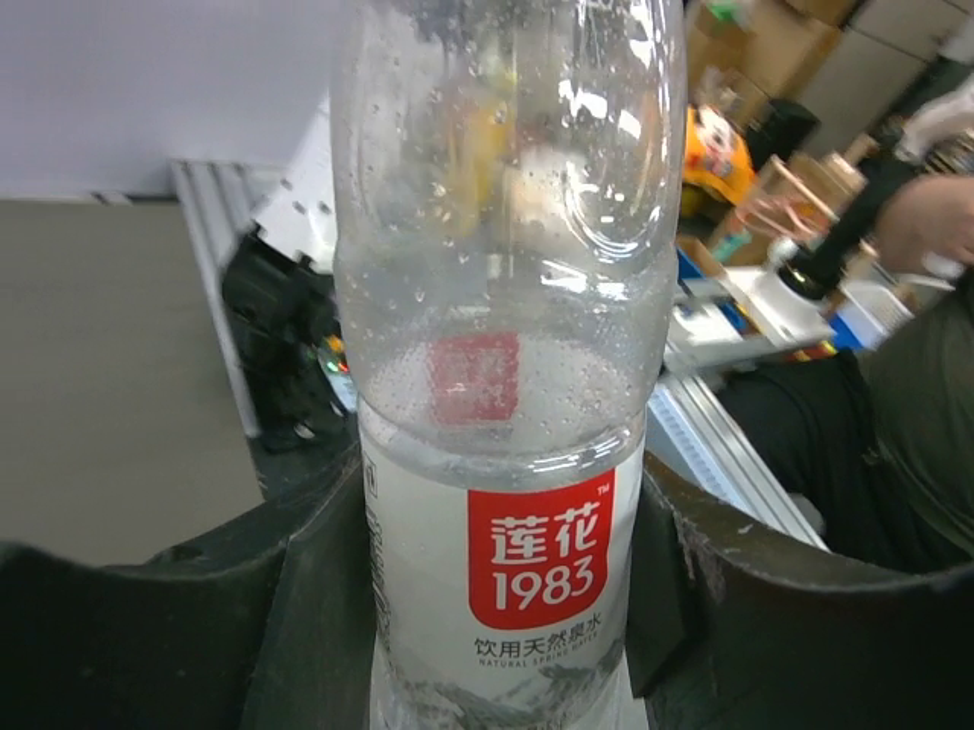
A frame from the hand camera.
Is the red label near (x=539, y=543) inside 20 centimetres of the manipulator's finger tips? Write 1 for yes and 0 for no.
1

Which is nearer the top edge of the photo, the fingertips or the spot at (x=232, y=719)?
the fingertips

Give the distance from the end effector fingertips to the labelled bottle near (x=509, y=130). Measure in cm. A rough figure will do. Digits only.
9

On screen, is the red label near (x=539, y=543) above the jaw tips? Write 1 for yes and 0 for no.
0

